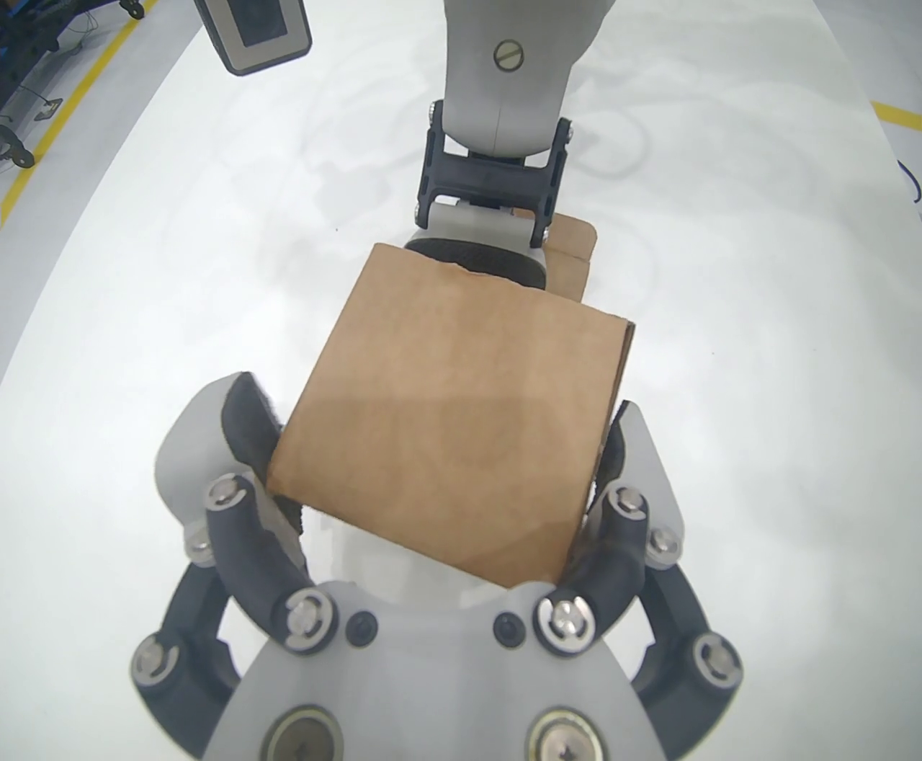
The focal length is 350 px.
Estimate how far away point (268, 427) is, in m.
0.10
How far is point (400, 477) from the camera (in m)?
0.09
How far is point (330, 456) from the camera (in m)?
0.09
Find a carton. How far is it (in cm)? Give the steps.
Position in the image: (462, 405)
Endpoints: (337, 320), (607, 430)
Size in the image = sqrt((607 - 337)^2 + (430 - 320)^2) = 292 px
True size: about 8.2 cm
Depth = focal length * true size / size in the image = 350 * 8.2 / 292 = 9.8 cm
